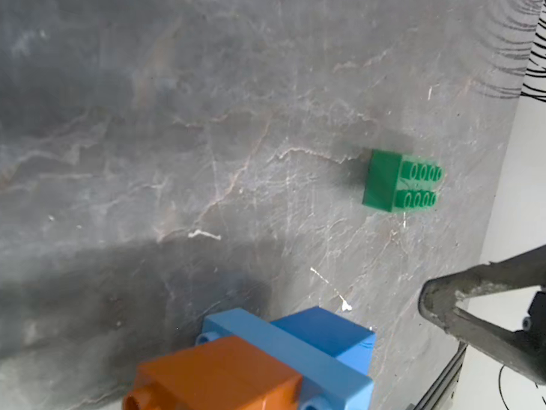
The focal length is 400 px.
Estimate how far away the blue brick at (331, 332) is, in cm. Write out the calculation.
True size ≈ 3.6 cm
Opposite edges: (295, 314), (371, 354)
Size in the image = √((371 - 295)² + (354 - 314)²) = 86 px
Depth = focal length × true size / size in the image = 400 × 3.6 / 86 = 16.7 cm
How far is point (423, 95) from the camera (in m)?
0.28
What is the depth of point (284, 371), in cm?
12.4
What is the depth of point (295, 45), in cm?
15.9
